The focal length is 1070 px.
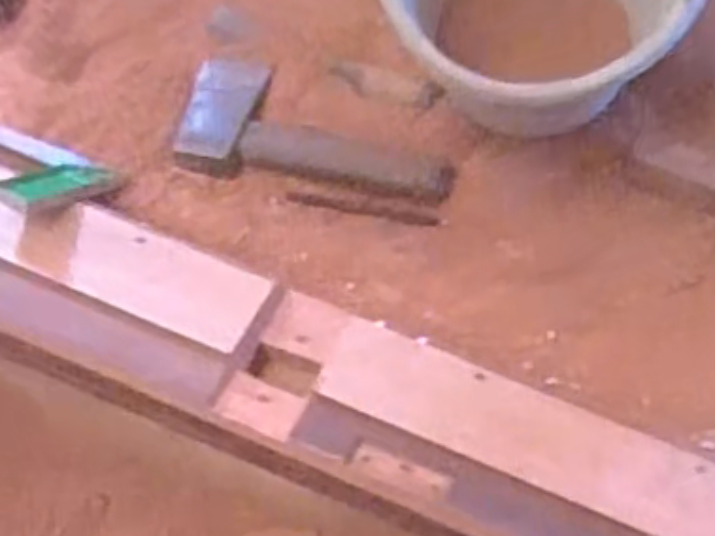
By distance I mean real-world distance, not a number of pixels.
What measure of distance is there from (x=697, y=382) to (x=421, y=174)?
0.965 ft

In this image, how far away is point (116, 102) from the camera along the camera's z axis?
1.04m

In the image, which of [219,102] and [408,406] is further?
[219,102]

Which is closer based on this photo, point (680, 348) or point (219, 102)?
point (680, 348)

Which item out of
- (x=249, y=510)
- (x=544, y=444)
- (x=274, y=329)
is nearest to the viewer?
(x=544, y=444)

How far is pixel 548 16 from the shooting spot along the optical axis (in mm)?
946

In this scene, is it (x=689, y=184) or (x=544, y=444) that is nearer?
(x=544, y=444)

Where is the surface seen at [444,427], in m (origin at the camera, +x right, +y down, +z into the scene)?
(0.065, 0.119, 0.789)

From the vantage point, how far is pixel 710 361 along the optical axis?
845 millimetres

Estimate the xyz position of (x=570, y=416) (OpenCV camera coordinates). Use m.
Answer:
(0.164, 0.114, 0.806)

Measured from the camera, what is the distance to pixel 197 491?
163.9cm

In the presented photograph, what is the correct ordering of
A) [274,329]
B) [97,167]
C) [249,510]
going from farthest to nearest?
[249,510] > [97,167] > [274,329]

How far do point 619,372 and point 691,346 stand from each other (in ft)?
0.21

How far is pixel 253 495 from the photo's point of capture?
1.62m

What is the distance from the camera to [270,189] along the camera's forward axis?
3.164ft

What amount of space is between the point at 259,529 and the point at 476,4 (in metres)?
0.93

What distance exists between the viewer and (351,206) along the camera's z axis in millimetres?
942

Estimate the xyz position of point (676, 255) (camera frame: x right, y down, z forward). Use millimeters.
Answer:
(267, -11, 877)

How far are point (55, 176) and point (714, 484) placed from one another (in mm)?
612

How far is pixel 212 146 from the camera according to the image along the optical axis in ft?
3.26

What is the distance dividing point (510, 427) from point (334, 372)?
0.14m

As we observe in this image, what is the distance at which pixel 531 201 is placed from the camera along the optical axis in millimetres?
918

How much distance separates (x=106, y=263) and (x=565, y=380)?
1.273 ft
